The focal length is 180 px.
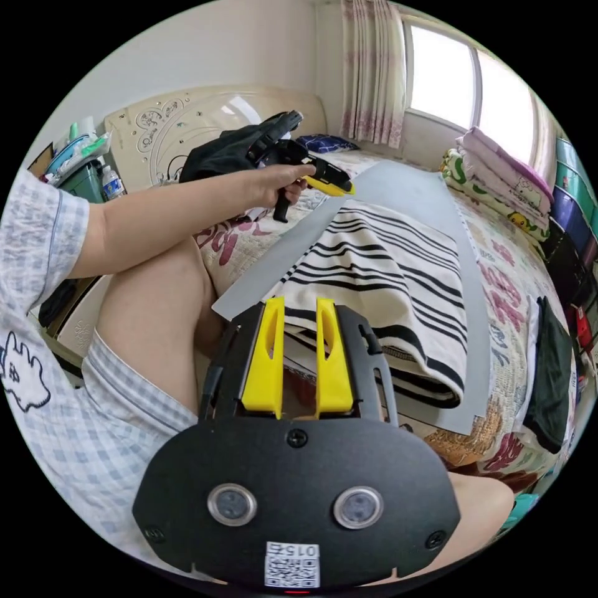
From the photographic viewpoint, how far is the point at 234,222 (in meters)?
0.466

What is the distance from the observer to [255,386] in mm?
66

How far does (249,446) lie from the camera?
42mm

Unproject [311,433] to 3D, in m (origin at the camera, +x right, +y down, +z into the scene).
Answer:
(0.005, 0.040, 0.045)

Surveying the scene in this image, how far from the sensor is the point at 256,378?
0.068 meters

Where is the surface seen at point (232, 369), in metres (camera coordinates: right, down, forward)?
(-0.028, 0.029, 0.071)

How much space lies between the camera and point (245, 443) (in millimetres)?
42

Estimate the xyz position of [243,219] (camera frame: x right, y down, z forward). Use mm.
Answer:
(-155, -251, 474)

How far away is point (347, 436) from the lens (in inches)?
1.71

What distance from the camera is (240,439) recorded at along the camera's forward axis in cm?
4.3

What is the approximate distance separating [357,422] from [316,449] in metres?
0.015

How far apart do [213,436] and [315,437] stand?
32 mm

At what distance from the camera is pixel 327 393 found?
0.206 feet

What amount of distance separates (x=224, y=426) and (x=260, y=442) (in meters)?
0.013

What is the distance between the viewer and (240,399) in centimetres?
6.1
